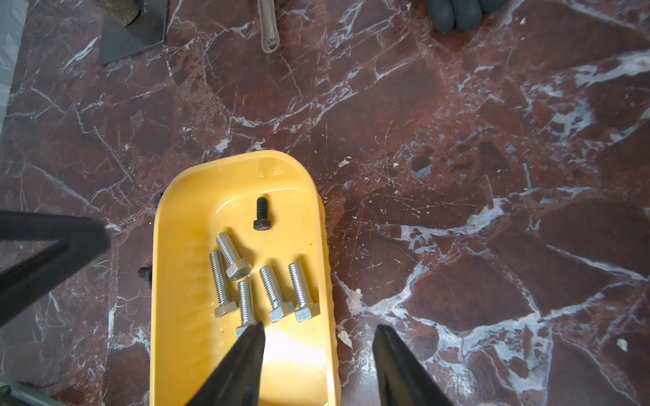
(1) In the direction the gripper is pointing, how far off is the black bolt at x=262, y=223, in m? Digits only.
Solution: 0.143
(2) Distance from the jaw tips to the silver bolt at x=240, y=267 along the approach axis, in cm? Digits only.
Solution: 11.8
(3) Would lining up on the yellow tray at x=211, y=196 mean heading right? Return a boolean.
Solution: false
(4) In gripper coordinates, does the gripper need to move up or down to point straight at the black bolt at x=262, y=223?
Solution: down
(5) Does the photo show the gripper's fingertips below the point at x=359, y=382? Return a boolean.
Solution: false
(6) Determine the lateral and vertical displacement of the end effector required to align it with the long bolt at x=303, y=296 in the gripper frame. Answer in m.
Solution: left 0.014, down 0.081
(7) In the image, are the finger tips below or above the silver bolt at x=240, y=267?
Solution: below
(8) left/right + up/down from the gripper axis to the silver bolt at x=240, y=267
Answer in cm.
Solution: left 7.9, down 6.9
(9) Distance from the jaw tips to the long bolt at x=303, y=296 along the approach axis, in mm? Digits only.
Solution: 94
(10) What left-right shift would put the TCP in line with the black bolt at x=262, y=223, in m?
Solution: left 0.059
